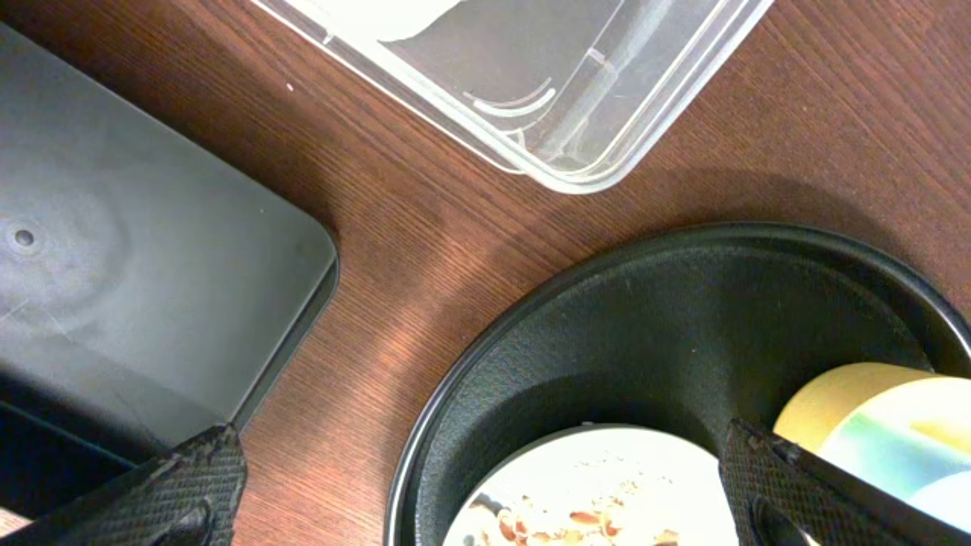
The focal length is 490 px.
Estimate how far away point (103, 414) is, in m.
0.254
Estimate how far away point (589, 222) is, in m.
0.257
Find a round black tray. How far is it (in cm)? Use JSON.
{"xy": [675, 335], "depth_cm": 27.2}
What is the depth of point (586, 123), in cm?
24.0
